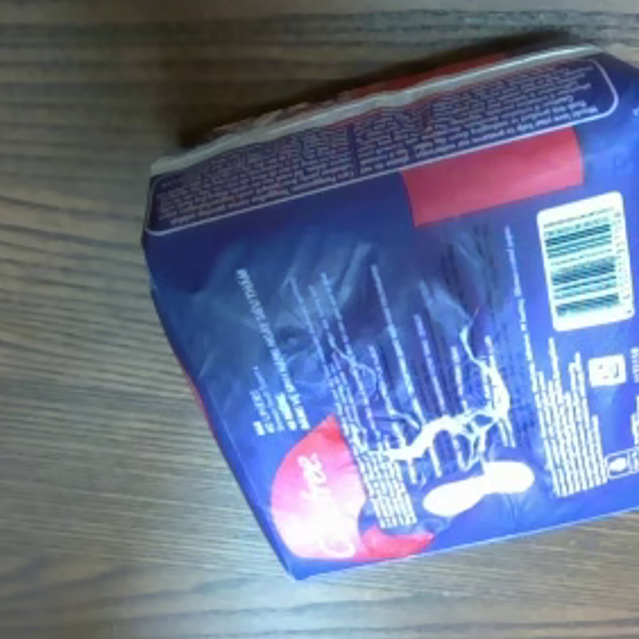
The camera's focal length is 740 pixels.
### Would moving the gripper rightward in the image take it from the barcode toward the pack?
no

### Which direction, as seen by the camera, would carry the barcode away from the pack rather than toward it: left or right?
right

